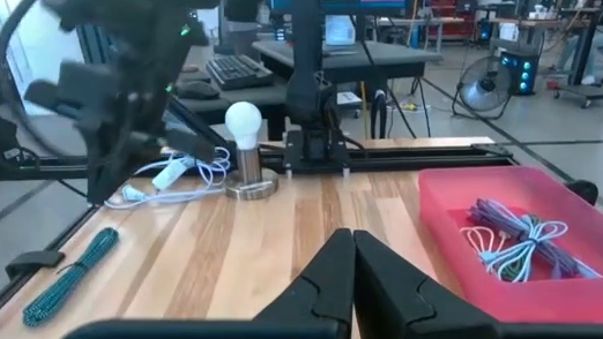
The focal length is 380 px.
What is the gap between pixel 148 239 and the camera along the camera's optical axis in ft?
1.759

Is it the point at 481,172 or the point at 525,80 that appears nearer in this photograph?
the point at 481,172

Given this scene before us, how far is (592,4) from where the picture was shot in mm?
3794

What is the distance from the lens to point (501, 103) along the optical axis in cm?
376.2

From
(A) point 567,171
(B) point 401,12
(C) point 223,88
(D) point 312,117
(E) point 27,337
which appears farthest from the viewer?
(A) point 567,171

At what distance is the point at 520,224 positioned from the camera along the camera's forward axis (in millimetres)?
483

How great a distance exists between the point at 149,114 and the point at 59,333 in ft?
0.793

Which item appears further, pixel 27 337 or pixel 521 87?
pixel 521 87

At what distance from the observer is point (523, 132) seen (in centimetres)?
341.5

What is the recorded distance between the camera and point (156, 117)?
39.5 cm

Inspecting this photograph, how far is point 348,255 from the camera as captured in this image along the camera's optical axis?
0.282 feet

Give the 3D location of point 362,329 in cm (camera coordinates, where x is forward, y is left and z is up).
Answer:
(8.9, -1.5, -3.9)

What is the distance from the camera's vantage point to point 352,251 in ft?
0.288

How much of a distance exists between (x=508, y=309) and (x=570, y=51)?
17.774ft

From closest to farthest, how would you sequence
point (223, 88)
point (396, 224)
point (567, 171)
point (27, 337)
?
point (27, 337) < point (396, 224) < point (223, 88) < point (567, 171)

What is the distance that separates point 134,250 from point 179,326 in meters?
0.532

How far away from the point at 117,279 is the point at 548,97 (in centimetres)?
521.4

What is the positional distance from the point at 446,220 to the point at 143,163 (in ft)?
1.178

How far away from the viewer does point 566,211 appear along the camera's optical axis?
1.621 feet

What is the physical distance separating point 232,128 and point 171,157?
0.165 metres

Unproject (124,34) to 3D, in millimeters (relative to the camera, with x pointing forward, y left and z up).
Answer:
(362, 165, 127)

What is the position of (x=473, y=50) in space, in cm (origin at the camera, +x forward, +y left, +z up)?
(490.9, -226.7, 157.6)

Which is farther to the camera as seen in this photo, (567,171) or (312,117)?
(567,171)
